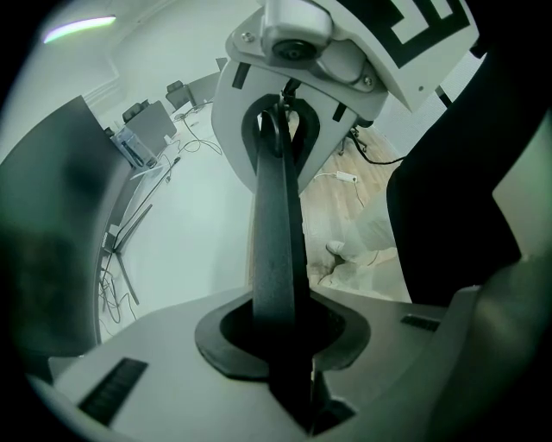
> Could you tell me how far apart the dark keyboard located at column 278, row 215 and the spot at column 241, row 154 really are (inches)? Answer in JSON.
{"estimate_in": 2.2}
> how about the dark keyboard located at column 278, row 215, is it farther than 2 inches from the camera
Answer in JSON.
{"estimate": true}
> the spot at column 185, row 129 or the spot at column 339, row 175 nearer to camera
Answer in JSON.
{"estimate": "spot at column 185, row 129"}
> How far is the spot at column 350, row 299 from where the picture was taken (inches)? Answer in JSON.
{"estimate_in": 2.6}
